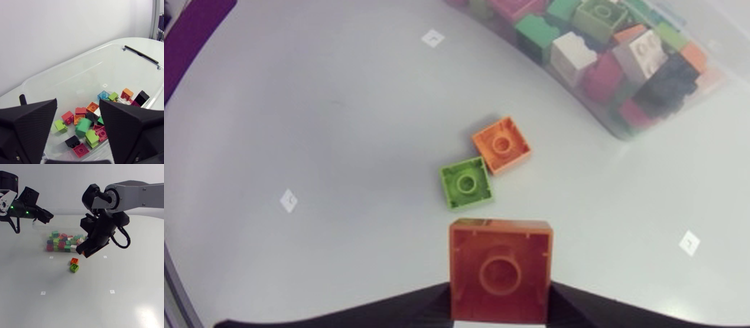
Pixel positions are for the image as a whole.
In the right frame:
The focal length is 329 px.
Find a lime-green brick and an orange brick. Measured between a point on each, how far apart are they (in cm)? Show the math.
Lime-green brick: at (466, 181), depth: about 23.4 cm
Orange brick: at (503, 144), depth: about 23.6 cm
Offset across the image: about 3.8 cm
Depth offset = 23.6 - 23.4 = 0.2 cm
Straight-line distance = sqrt(offset across the image^2 + depth offset^2) = sqrt(3.8^2 + 0.2^2) = 3.8 cm
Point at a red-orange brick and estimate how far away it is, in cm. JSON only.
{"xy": [501, 266], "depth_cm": 10.2}
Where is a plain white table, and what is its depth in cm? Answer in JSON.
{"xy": [314, 105], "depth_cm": 26.6}
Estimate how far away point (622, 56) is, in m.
0.150
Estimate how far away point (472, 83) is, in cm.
25.8
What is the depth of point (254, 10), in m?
0.298
